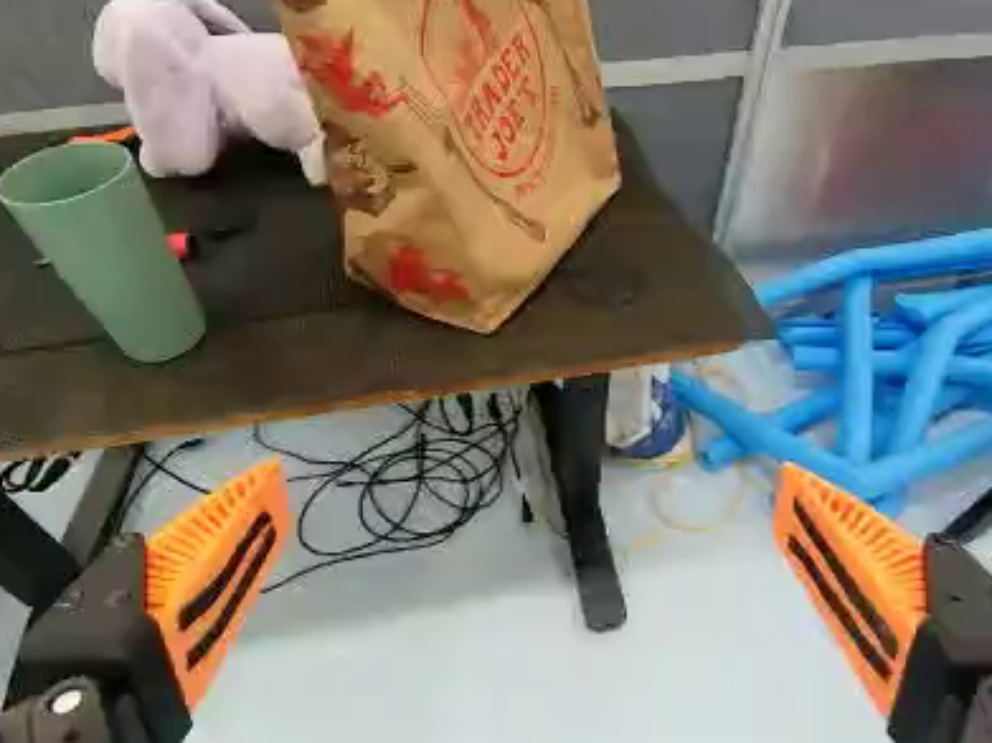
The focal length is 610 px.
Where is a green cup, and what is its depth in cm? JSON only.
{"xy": [79, 201], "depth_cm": 41.3}
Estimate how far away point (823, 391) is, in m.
1.251
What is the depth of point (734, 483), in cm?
118.0
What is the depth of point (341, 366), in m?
0.521
